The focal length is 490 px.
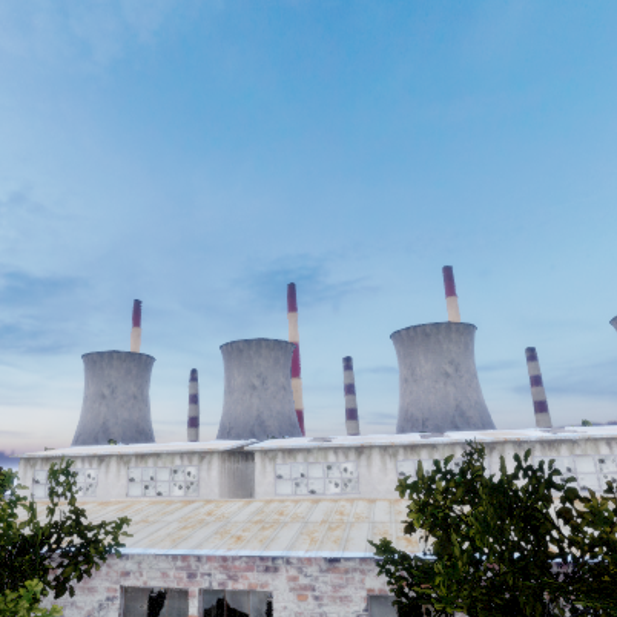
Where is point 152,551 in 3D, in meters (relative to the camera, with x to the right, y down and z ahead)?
(-3.68, 5.76, 11.01)

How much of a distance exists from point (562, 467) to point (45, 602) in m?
44.8

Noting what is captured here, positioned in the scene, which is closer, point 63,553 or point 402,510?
point 63,553

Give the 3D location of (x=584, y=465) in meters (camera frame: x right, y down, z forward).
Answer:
(23.67, 14.00, 44.84)

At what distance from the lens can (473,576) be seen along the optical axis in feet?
18.2

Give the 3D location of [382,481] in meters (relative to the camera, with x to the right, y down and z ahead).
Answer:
(4.60, 11.26, 31.69)

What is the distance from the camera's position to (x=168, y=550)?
36.4ft

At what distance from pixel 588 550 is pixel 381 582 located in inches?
241

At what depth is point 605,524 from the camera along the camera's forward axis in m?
5.20

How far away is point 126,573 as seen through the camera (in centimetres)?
1105

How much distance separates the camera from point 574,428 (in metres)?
36.3

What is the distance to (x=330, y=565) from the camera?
10.5 meters

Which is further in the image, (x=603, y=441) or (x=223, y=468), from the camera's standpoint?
(x=223, y=468)

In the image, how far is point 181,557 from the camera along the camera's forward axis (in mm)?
10980

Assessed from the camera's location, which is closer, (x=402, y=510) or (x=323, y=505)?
(x=402, y=510)

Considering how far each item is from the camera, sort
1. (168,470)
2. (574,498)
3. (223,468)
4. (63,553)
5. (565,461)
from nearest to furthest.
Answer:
(574,498) < (63,553) < (223,468) < (565,461) < (168,470)

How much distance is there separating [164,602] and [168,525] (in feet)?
34.5

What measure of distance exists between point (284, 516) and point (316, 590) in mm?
3863

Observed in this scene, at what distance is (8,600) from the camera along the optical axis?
5.99 meters

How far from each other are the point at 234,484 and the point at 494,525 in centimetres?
3429

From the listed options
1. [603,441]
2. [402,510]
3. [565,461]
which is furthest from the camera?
[565,461]

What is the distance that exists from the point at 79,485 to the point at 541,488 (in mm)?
46387

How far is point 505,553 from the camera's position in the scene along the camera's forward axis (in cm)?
496
